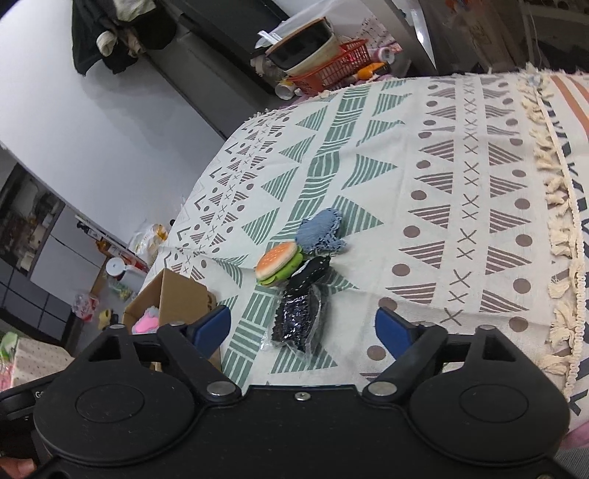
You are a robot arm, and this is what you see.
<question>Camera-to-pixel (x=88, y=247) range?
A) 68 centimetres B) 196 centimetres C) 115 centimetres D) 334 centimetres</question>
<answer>B)</answer>
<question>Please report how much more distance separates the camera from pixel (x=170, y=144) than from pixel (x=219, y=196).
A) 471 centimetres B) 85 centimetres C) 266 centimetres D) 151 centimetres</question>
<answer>B)</answer>
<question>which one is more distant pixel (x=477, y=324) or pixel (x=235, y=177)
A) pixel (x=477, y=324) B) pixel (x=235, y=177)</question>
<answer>B)</answer>
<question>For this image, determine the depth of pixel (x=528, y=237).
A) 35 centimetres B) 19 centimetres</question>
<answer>B)</answer>
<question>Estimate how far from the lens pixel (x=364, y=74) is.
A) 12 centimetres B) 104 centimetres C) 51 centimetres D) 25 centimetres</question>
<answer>C)</answer>
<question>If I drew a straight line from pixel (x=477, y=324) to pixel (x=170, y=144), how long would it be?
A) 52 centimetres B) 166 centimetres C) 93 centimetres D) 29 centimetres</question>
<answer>B)</answer>
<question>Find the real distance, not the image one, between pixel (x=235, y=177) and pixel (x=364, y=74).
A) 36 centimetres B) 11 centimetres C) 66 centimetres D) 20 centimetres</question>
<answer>A)</answer>
